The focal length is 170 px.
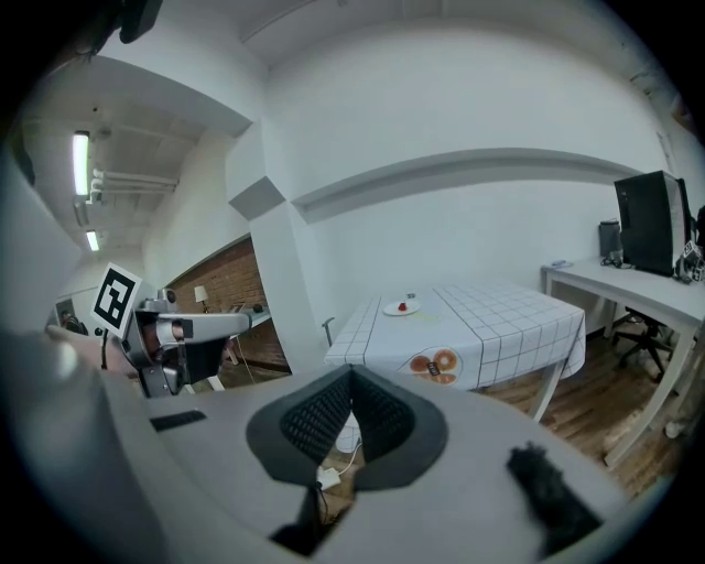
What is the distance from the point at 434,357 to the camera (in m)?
0.362

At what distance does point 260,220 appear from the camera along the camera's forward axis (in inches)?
41.44

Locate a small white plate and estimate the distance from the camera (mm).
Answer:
[392, 310], 680 mm

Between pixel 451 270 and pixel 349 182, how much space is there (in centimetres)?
80.1

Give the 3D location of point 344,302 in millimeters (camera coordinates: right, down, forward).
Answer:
(-67, 154, 1171)

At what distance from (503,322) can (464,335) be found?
13.9 centimetres

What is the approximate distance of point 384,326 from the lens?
1.852ft

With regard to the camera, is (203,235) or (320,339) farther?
(203,235)

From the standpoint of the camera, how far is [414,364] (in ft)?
1.230

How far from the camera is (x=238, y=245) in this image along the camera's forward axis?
4.654 ft

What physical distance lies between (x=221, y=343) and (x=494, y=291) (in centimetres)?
88.8

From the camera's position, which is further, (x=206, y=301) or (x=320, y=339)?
(x=206, y=301)

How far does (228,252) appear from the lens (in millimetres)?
1486

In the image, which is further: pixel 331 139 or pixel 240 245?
pixel 240 245

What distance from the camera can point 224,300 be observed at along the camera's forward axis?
166.7cm

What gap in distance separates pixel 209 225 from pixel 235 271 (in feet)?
1.828

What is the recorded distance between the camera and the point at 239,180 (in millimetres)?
867

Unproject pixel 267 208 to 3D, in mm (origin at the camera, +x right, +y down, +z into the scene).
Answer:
(-588, -489, 1008)
